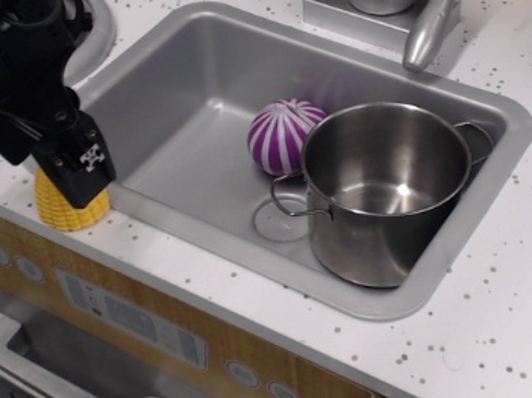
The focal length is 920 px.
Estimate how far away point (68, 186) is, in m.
0.420
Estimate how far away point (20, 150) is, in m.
0.471
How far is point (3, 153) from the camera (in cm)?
46.4
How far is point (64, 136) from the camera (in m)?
0.402
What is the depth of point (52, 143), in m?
0.402
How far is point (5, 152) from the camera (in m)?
0.464
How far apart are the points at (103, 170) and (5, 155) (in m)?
0.060
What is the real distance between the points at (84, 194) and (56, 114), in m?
0.052
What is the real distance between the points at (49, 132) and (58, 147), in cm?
0.8
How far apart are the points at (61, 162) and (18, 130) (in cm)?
7.3
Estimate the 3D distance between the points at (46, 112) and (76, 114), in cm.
1.5
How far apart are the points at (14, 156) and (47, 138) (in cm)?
7.6
